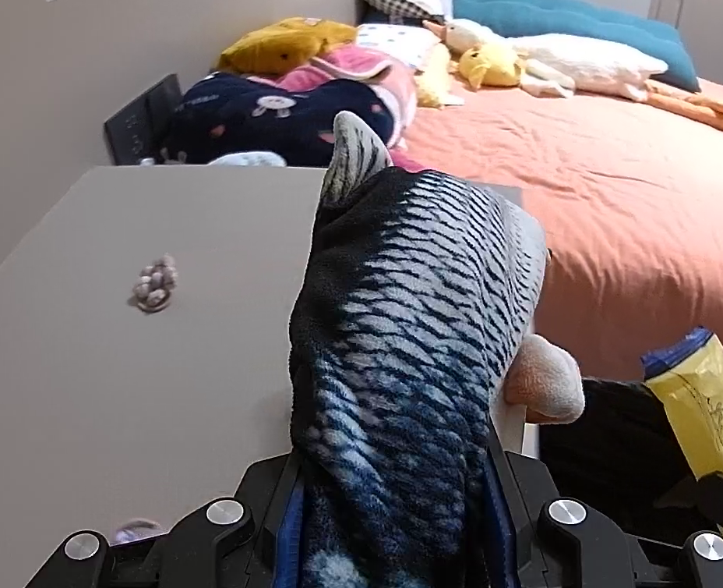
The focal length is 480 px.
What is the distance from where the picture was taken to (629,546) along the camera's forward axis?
63 millimetres

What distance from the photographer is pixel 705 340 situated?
148mm

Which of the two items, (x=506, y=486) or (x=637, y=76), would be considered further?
(x=637, y=76)

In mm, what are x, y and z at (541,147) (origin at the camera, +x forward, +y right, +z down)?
(1074, 430, -360)

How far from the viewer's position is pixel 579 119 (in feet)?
3.918

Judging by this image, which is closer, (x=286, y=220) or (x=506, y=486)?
(x=506, y=486)

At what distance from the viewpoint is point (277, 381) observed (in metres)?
0.287

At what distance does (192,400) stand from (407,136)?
0.950 metres

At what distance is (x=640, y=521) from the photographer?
0.443 meters

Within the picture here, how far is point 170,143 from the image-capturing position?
1.975ft

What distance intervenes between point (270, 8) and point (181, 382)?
3.020ft

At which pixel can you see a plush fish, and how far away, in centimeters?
(403, 363), 9.7 centimeters

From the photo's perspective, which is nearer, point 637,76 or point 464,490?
point 464,490

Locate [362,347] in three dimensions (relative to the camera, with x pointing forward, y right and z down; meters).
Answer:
(0.098, 0.000, 0.011)

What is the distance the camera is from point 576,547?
66 millimetres

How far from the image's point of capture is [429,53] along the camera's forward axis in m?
1.381

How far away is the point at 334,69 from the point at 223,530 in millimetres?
795

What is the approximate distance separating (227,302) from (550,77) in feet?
4.589
